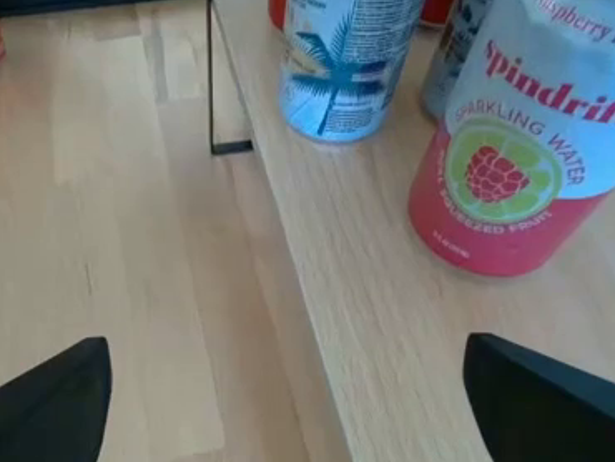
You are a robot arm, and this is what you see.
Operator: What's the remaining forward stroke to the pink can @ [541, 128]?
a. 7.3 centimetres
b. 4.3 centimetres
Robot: a
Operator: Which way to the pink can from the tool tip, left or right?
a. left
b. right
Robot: b
